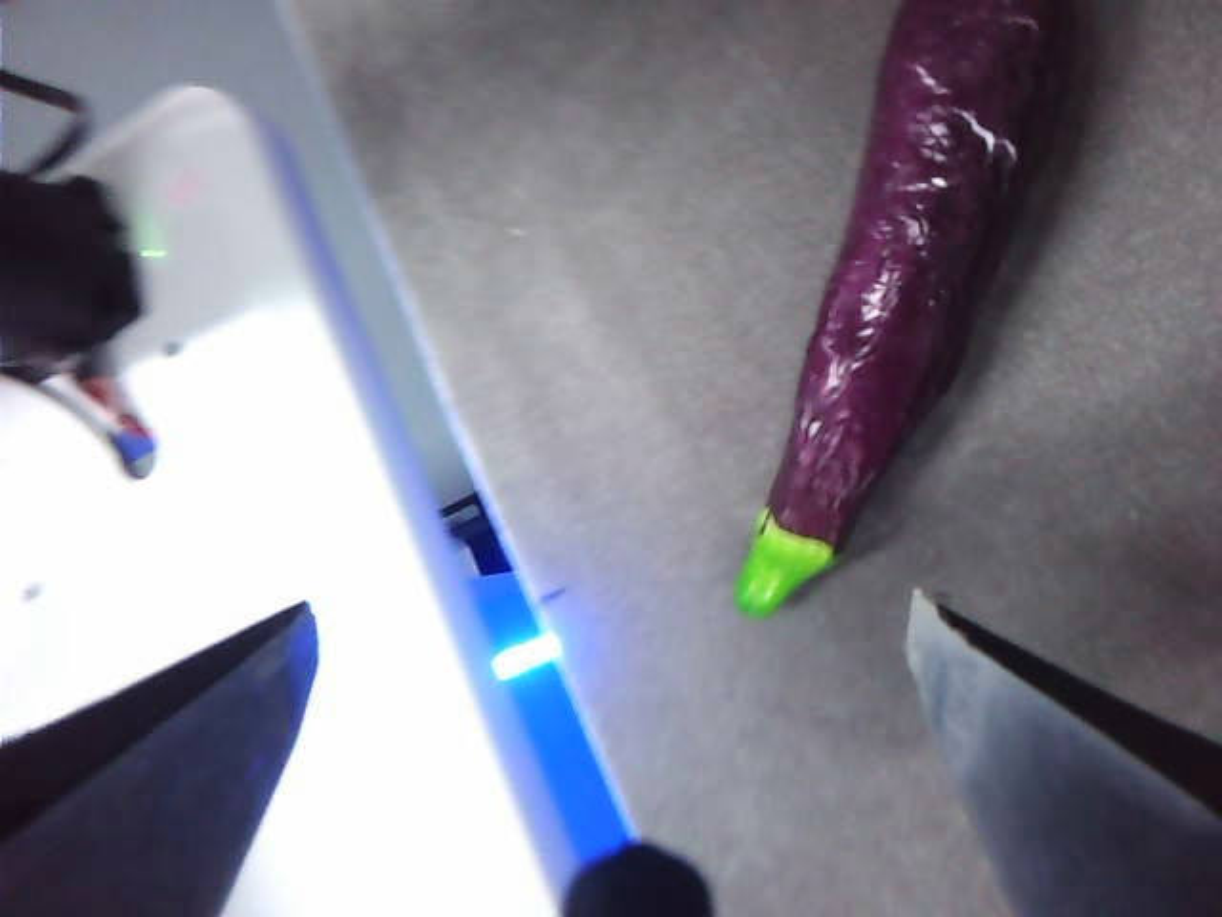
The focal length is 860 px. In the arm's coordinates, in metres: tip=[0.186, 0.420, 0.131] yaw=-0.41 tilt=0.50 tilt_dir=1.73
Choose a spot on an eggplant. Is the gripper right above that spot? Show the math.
Eggplant: pixel (898, 325)
Going straight down, the gripper lands at: (743, 588)
Gap right in the picture: about 0.039 m
Gap up in the picture: about 0.064 m
Picture right, in the arm's axes = (cos(yaw), sin(yaw)) = (cos(-0.41), sin(-0.41)) = (0.917, -0.399)
Picture up, in the arm's axes = (-sin(yaw), cos(yaw)) = (0.399, 0.917)
Move = gap right * picture right + gap up * picture up = 0.039 * (0.917, -0.399) + 0.064 * (0.399, 0.917) = (0.061, 0.043) m
New position = tip + move = (0.186, 0.420) + (0.061, 0.043) = (0.247, 0.463) m
Distance to move = sqrt(0.061^2 + 0.043^2) = 0.075 m
Lined up (within 0.02 m)? 0.075 >= 0.02, so no
